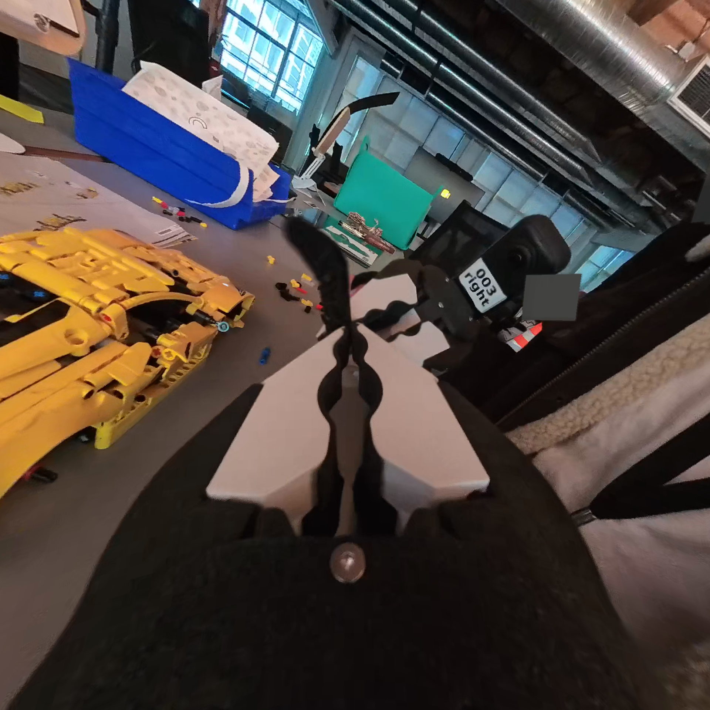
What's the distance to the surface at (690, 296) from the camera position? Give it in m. 0.20 metres.
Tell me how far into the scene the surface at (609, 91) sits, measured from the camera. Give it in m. 2.82 metres.
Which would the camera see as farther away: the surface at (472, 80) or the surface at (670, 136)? The surface at (472, 80).
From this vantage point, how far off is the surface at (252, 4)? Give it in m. 4.85 metres.
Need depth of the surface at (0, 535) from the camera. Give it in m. 0.12 metres.
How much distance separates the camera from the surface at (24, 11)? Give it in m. 0.28 metres.
